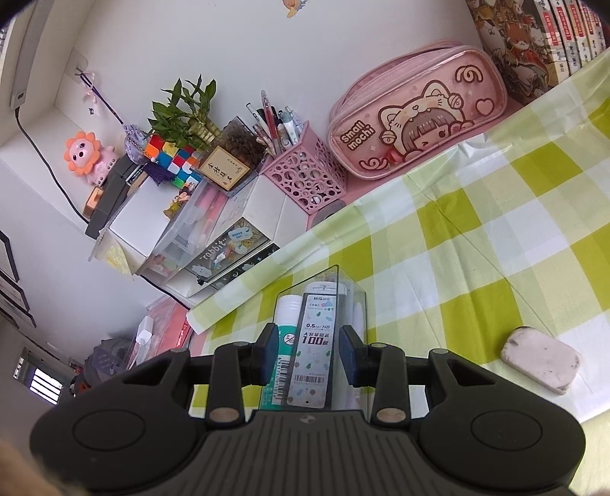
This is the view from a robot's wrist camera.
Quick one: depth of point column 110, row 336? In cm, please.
around 107.4 centimeters

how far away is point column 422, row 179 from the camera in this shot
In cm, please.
around 26.3 centimeters

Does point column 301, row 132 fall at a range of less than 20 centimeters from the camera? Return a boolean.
false

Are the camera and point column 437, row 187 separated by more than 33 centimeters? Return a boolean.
false

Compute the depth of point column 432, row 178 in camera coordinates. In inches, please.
around 10.2 inches

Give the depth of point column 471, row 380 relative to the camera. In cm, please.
around 6.9 centimeters

